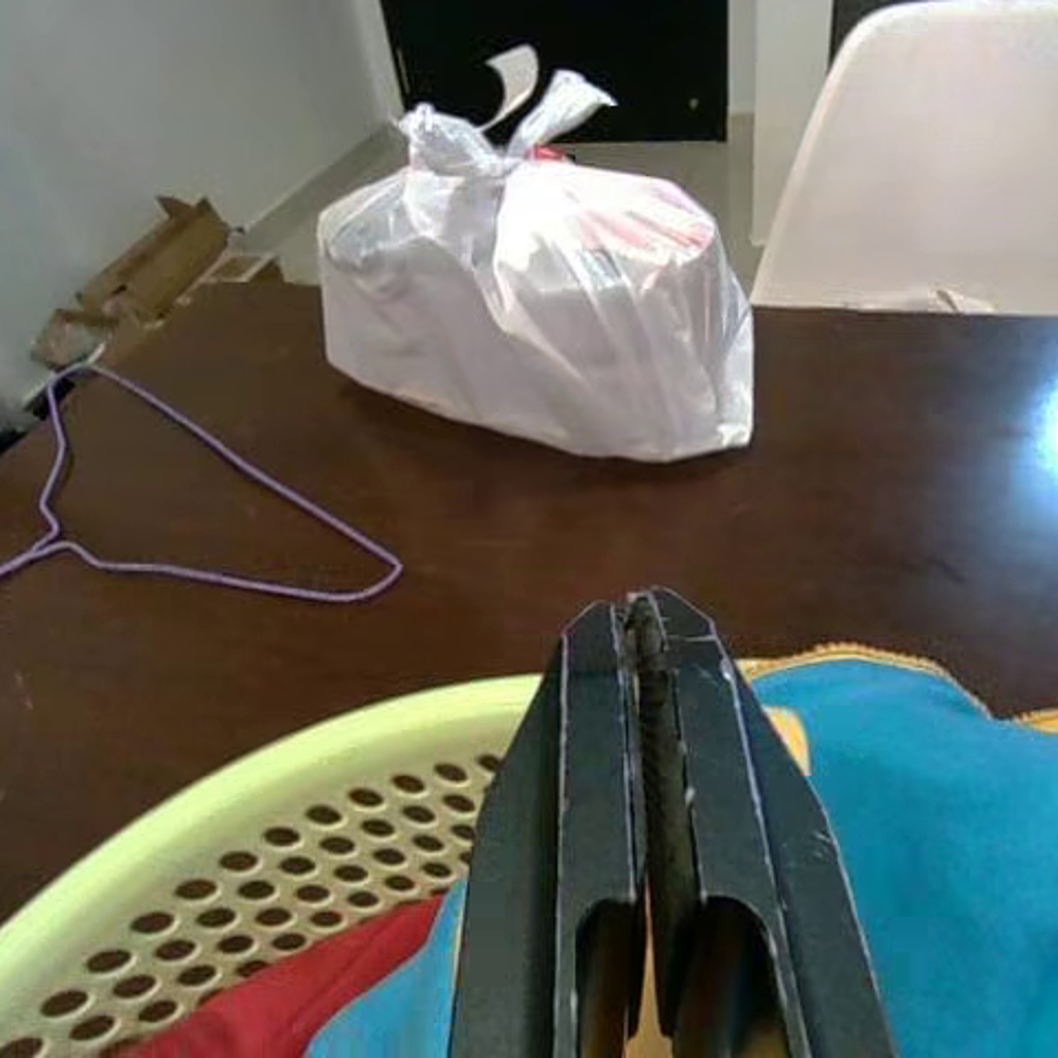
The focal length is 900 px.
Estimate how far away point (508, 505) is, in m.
0.44
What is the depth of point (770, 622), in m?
0.37
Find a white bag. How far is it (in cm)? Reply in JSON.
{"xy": [532, 296], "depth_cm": 40.2}
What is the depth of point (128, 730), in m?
0.36
